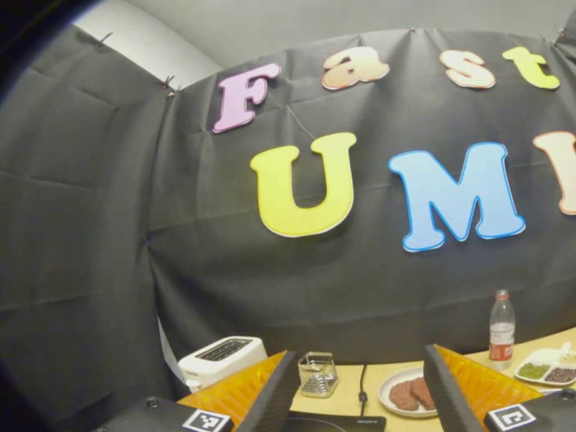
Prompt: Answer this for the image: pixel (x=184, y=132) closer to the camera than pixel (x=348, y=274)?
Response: No.

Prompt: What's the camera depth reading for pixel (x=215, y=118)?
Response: 101.3 centimeters.

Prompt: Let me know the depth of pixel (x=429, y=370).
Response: 10.4 centimeters.

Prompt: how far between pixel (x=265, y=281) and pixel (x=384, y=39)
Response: 114.2 centimeters.

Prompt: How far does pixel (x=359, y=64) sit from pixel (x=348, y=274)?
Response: 84.4 centimeters.

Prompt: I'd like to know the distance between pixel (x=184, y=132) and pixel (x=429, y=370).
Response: 123.8 centimeters.

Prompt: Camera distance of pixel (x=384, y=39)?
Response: 80.9 centimeters.

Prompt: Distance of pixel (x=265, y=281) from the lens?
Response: 77.4 centimeters.

